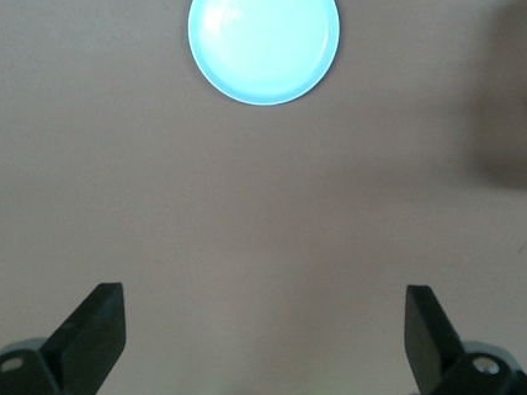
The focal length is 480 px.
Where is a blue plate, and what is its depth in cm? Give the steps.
Position in the image: (264, 21)
Opposite edges: (189, 28), (339, 28)
Apparent span = 339 - 189 = 150 px
Actual span ≈ 18.5 cm
Depth = focal length · actual span / apparent span = 480 · 18.5 / 150 = 59.2 cm
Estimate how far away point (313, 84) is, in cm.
59.9
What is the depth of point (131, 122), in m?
0.620
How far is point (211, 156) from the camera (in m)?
0.628
